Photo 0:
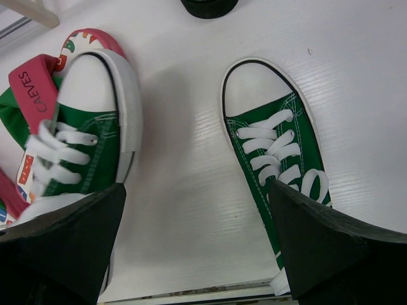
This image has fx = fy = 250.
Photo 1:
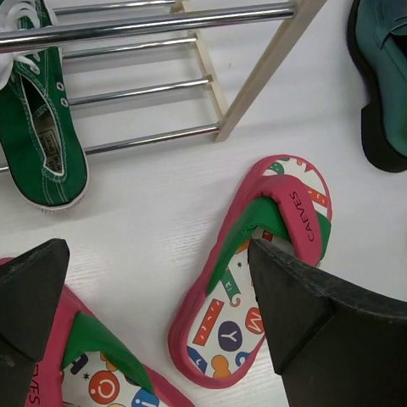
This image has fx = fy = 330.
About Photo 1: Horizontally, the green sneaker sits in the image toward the left.
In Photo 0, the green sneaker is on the right.
